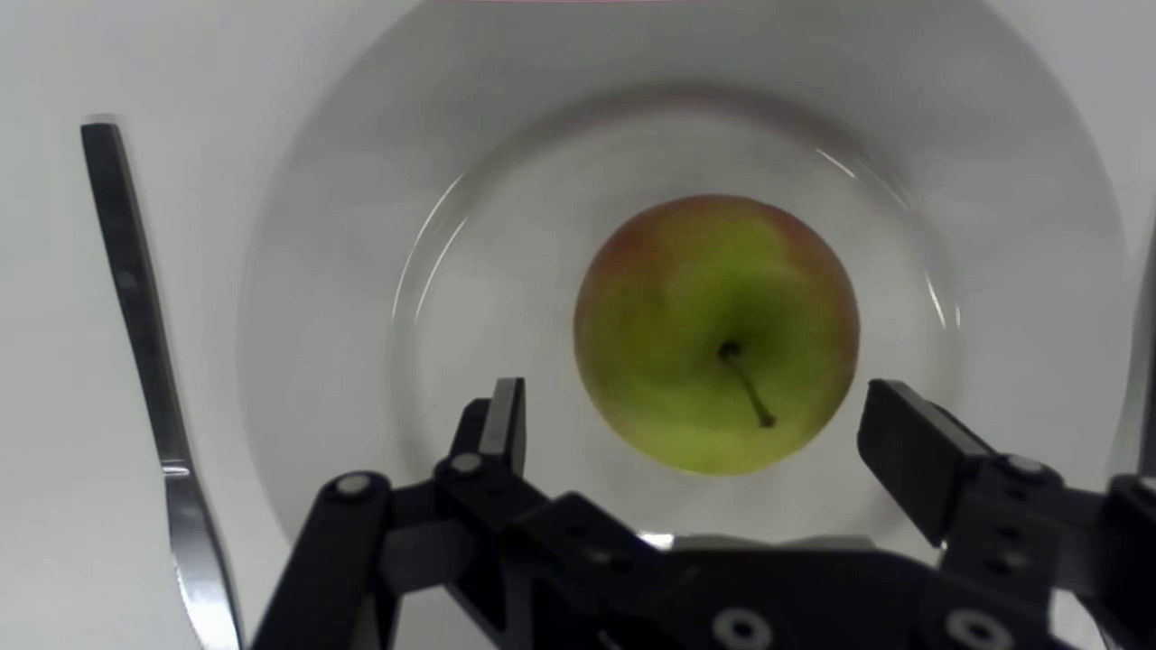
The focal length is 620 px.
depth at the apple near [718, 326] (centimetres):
13
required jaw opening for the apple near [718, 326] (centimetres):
6
